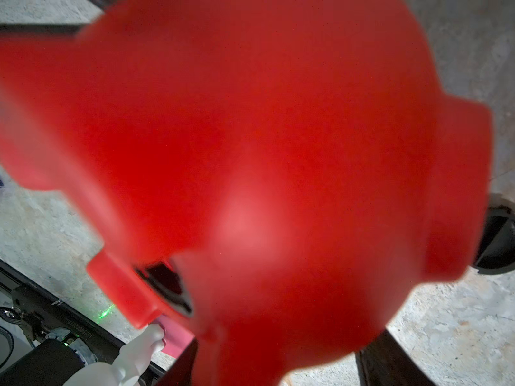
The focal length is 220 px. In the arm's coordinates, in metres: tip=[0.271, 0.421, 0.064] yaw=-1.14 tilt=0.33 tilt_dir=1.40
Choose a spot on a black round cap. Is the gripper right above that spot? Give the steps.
Black round cap: pixel (504, 240)
Spot straight below the gripper: (311, 246)
Offset right in the image: about 0.101 m
Offset up in the image: about 0.021 m
Image right, in the arm's axes = (cos(yaw), sin(yaw)) = (cos(-1.14), sin(-1.14)) = (0.418, -0.909)
Image up, in the arm's axes = (-sin(yaw), cos(yaw)) = (0.909, 0.418)
Move = offset right * image right + offset up * image up = 0.101 * (0.418, -0.909) + 0.021 * (0.909, 0.418) = (0.061, -0.083) m
New position = tip + move = (0.271, 0.421) + (0.061, -0.083) = (0.332, 0.338) m
Length of the move = sqrt(0.061^2 + (-0.083)^2) = 0.103 m
Lined up (within 0.02 m)? 0.103 >= 0.02, so no
